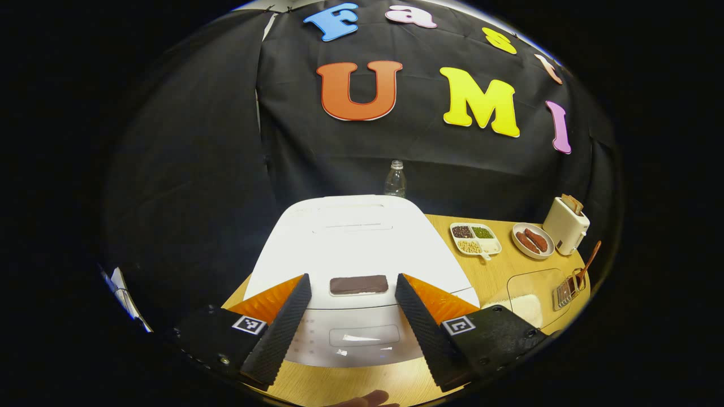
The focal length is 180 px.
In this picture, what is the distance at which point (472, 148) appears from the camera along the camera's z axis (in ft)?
1.74

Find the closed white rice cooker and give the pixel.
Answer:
(354, 243)

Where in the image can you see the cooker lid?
(358, 284)

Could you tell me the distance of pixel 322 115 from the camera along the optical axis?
1.812 ft

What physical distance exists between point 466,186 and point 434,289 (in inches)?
23.93

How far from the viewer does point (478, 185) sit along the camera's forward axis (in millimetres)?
585

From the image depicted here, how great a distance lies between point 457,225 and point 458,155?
0.927ft

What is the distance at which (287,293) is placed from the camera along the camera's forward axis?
0.12 meters

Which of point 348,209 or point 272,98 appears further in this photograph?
point 272,98

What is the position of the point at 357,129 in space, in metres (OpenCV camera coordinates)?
(-0.014, -0.296, 0.564)

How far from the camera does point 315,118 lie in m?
0.56

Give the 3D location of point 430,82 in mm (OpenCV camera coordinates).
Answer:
(238, -484, 448)

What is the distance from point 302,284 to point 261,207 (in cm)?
63.6

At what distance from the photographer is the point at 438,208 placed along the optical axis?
663 millimetres

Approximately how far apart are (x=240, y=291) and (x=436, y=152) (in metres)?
0.73

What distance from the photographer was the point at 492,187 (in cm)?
57.5

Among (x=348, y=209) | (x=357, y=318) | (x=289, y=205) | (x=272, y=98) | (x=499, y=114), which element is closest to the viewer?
(x=357, y=318)

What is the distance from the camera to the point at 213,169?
43.8cm

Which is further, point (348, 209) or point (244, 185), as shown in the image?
point (244, 185)
